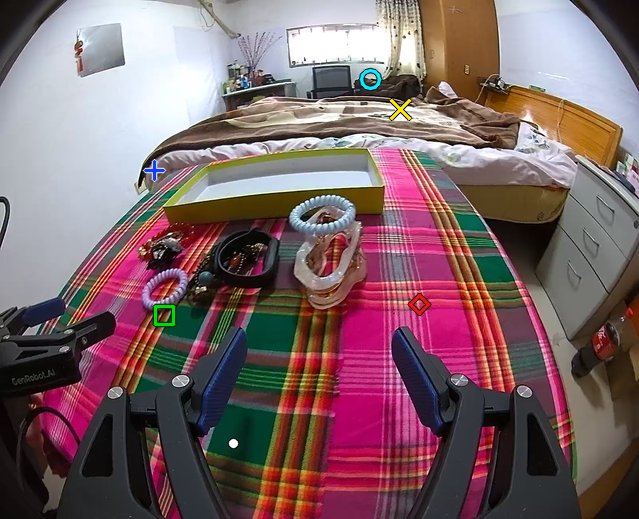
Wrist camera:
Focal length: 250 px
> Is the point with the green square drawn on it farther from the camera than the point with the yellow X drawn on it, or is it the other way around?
The point with the yellow X drawn on it is deeper.
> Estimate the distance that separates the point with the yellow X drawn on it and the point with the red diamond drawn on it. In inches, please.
My estimate is 64.4 inches.
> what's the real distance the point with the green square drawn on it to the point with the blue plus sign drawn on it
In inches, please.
Approximately 34.7 inches.
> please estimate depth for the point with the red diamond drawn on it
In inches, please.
6.9 inches or so.
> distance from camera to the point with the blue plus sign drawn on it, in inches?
Around 29.9 inches.
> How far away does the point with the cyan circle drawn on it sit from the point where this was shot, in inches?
Maybe 75.4 inches.
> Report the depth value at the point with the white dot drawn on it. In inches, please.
Estimated at 4.3 inches.
